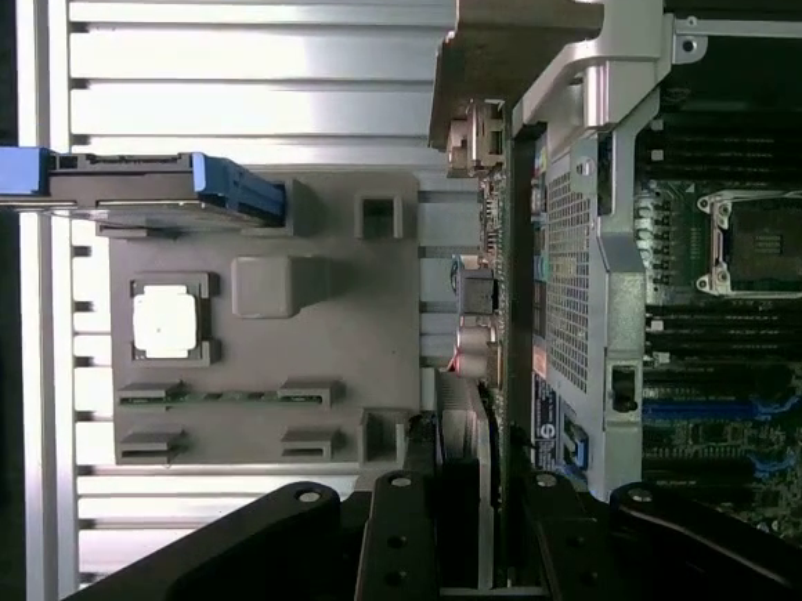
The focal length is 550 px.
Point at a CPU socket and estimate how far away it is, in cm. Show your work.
Pixel: (769, 234)
Endpoints: (764, 298), (766, 193)
Size in pixels = √((766 - 764)² + (298 - 193)²) = 105 px
Physical size ≈ 7.4 cm
Distance from the camera = focal length · physical size / size in pixels = 550 · 7.4 / 105 = 38.8 cm
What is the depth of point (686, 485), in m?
0.38
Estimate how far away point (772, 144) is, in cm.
37.6
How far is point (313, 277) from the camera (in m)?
0.32
